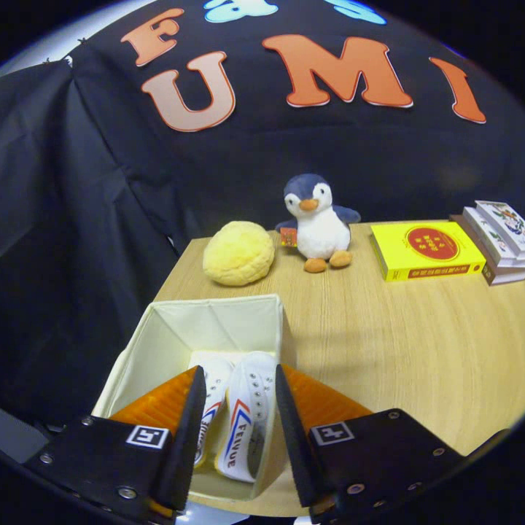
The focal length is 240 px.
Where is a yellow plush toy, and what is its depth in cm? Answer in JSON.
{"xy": [240, 249], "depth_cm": 49.4}
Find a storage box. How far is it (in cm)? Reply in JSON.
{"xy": [231, 327], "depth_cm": 33.2}
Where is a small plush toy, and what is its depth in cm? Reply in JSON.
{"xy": [321, 219], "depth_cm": 47.0}
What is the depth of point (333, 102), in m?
0.439
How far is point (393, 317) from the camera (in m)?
0.360
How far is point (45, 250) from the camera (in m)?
0.678
